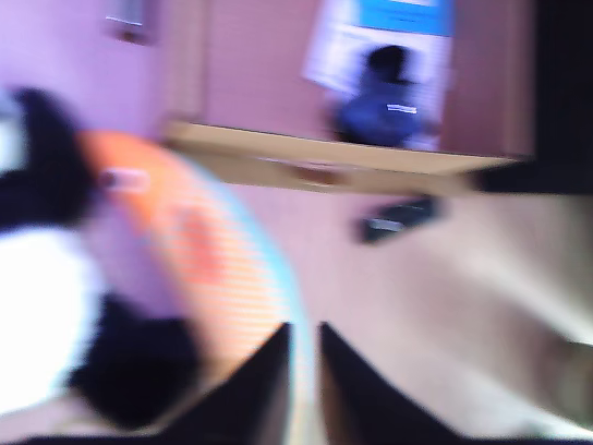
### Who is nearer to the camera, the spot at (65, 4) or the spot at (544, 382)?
spot at (65, 4)

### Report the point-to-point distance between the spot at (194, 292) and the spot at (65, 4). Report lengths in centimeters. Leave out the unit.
16.4

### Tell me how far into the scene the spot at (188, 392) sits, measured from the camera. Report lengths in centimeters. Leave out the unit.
23.6

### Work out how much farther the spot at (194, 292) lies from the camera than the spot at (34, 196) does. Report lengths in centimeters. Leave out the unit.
3.4

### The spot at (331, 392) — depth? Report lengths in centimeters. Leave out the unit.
10.1

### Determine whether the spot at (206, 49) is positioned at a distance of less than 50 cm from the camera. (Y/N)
Y

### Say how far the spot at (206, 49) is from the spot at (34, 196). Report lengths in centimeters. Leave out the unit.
13.4

